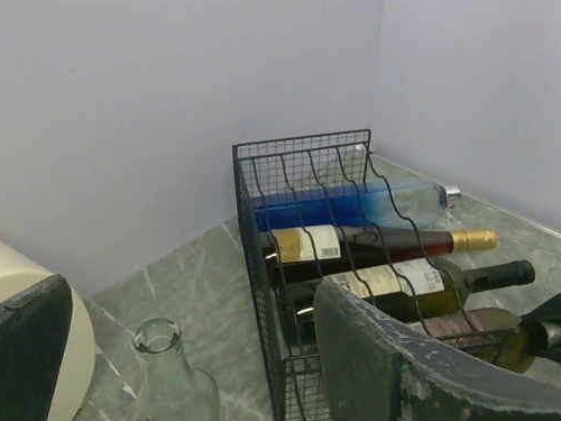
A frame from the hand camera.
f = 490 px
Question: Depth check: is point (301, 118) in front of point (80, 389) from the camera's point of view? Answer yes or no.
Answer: no

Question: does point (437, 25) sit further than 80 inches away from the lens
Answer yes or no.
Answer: no

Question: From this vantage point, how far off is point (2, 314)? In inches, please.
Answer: 3.9 inches

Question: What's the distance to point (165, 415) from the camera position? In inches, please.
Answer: 12.0 inches

